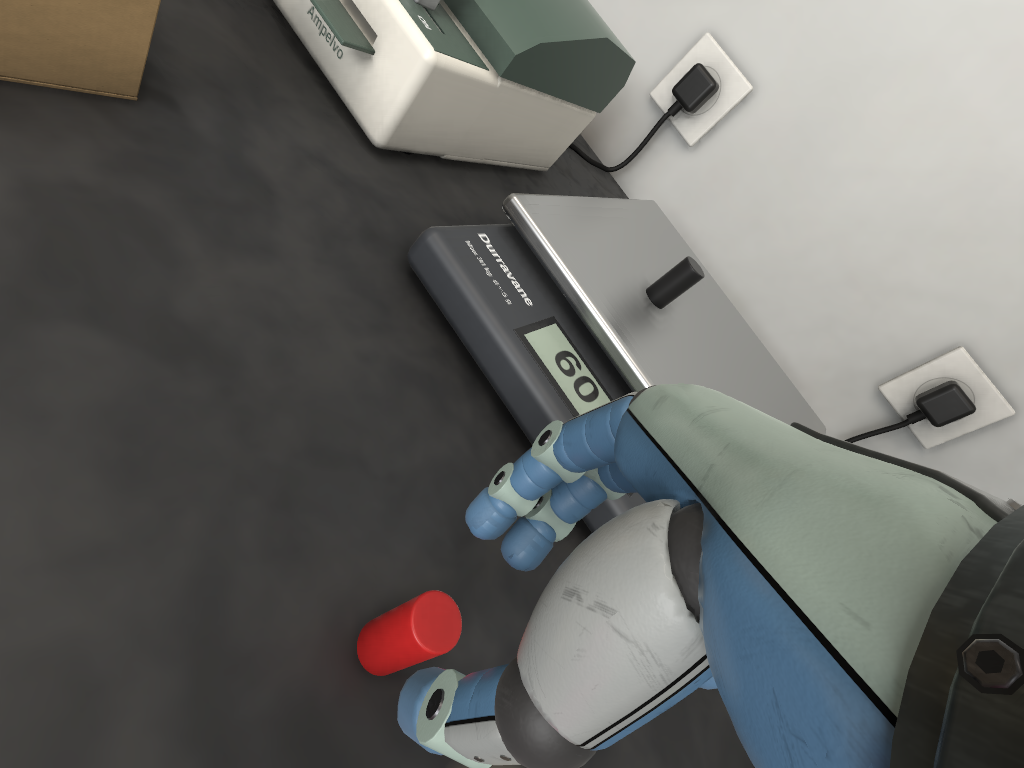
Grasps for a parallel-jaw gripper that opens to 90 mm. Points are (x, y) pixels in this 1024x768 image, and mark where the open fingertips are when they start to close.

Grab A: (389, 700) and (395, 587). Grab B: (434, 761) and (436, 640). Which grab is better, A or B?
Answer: A

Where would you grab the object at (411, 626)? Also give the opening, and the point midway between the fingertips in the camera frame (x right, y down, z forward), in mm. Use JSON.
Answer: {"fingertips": [[374, 581], [411, 705]], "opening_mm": 40, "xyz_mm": [-40, 86, 175]}

